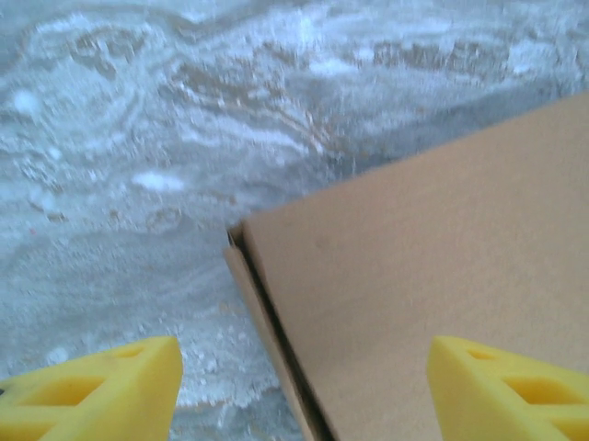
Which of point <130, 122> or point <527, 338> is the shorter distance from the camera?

Point <527, 338> is closest.

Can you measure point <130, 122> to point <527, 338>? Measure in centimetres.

That's roughly 26.7 centimetres.

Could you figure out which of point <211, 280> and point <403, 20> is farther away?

Point <403, 20> is the more distant one.

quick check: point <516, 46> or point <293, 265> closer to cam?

Point <293, 265> is nearer the lens.

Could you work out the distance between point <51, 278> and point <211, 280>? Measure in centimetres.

Looks like 9.2 centimetres.

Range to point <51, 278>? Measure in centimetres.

20.8 centimetres from the camera.

